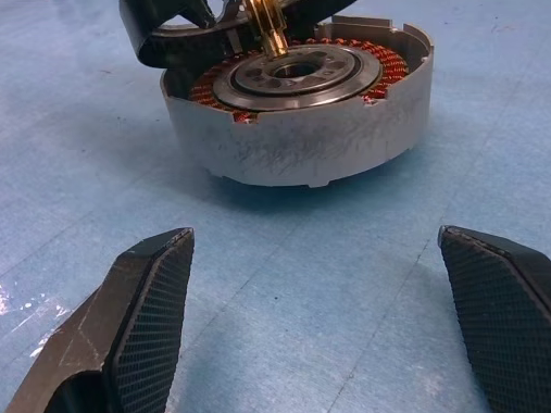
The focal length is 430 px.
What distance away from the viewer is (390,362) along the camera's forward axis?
0.10m

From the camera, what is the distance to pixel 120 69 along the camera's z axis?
0.869ft

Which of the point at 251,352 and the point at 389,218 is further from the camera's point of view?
the point at 389,218

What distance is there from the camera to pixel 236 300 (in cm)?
11.8

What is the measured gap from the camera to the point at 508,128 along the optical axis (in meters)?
0.16

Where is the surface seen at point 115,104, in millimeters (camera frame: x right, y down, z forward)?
(-85, -54, 225)

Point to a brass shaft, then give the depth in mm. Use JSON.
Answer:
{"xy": [271, 22], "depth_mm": 149}

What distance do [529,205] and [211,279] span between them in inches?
3.92

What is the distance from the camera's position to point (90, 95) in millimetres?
240

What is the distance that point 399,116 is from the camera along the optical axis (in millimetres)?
126

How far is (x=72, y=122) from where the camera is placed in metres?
0.22

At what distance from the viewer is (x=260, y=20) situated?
0.489 ft

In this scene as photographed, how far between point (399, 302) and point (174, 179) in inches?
3.80

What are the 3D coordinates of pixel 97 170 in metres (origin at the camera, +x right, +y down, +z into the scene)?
(-0.075, -0.015, 0.179)

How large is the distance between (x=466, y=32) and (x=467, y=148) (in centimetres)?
12.3

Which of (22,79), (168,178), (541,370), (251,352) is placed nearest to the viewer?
(541,370)

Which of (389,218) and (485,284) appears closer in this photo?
(485,284)

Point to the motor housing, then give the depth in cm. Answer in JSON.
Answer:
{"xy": [301, 123], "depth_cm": 11.4}

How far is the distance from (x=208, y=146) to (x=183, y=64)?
2.24 inches
